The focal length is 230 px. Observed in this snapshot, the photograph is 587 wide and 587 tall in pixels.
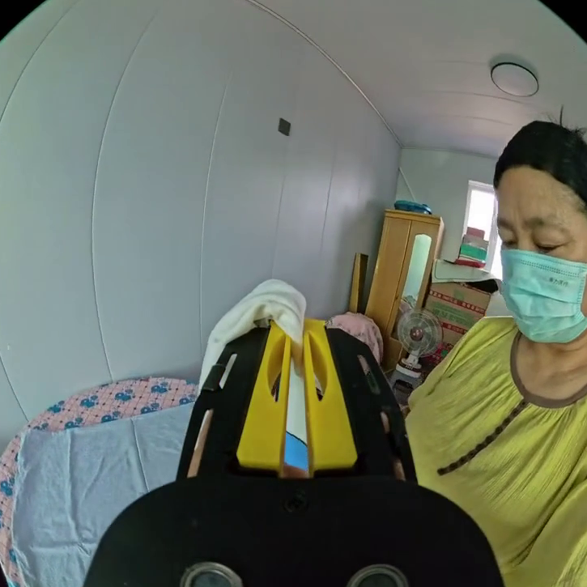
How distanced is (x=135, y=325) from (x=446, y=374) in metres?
1.42

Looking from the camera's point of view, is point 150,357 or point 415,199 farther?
point 415,199

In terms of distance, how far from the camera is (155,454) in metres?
0.69

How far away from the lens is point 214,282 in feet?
4.68

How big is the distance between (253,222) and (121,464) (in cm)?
153.6

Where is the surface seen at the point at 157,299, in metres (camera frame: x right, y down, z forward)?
(-0.774, 0.013, 1.177)

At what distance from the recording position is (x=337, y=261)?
235.7 centimetres

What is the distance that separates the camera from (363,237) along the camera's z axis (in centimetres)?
262.4

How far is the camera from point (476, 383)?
370 mm

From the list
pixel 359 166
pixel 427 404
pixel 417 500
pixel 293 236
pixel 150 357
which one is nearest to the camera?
pixel 417 500

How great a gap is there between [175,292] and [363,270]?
224.0 cm

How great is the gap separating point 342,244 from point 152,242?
1785mm

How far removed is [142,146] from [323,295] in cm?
197.8

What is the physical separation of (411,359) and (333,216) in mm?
1892

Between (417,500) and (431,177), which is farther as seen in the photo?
(431,177)

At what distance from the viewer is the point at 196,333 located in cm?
141.0

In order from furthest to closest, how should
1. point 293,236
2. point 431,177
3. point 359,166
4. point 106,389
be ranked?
point 431,177
point 359,166
point 293,236
point 106,389

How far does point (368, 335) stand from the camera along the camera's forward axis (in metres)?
2.37

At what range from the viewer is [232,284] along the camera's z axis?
60.62 inches

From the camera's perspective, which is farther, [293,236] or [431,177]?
[431,177]

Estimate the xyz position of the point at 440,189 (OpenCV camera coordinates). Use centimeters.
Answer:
(212.1, -160.2, 281.1)

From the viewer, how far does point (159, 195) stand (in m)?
1.05

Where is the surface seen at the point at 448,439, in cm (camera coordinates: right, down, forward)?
(30.9, 27.5, 32.6)
